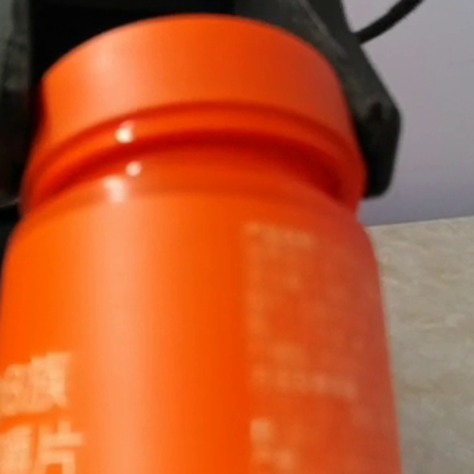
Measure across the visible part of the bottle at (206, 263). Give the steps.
True size ≈ 4.6 cm
Edge pixels: (4, 263), (375, 263)
Size in pixels = 375 - 4 = 371 px
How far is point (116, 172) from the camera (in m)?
0.081
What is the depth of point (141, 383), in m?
0.064
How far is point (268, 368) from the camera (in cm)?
6.5
